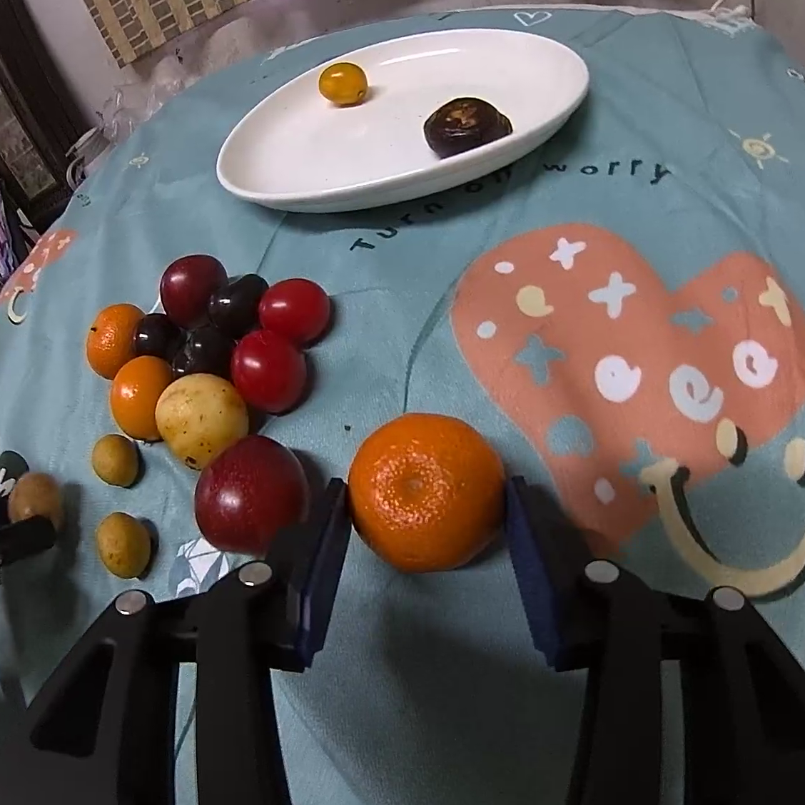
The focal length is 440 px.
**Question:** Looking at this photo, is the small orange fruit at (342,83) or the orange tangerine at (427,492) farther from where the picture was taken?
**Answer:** The small orange fruit.

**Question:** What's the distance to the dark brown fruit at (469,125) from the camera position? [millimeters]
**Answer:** ~202 mm.

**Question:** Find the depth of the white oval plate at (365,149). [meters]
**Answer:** ~0.257 m.

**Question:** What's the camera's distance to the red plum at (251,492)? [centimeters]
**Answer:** ~12.0 cm.

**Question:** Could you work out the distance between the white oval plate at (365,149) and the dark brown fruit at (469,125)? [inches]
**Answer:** ~3.3 in.

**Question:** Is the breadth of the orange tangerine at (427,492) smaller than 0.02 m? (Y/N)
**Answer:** N.

